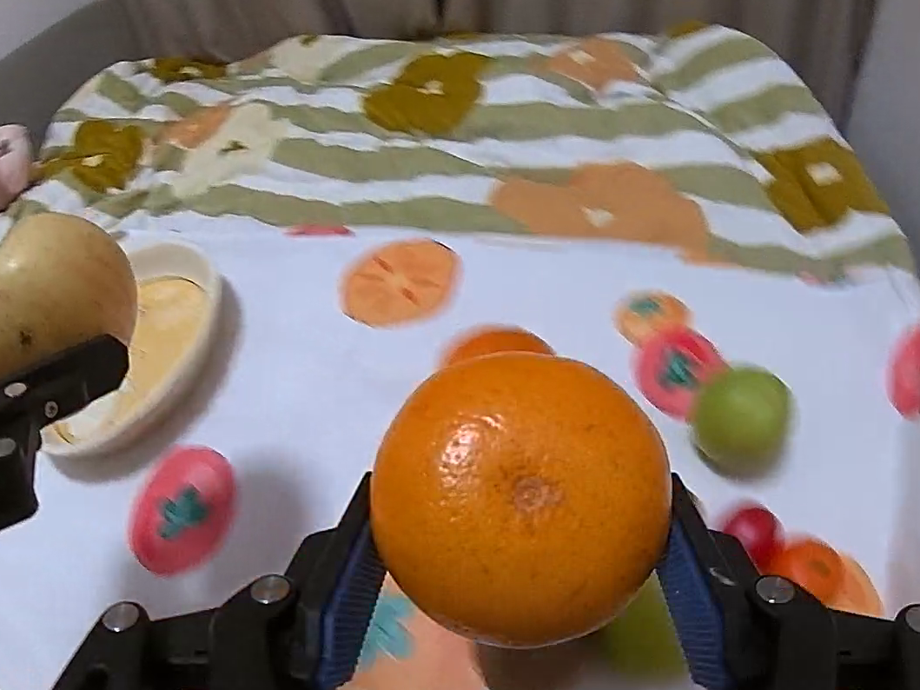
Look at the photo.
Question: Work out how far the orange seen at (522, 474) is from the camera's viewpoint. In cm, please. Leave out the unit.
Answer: 8.4

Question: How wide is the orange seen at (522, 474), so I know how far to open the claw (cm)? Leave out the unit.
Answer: 5.4

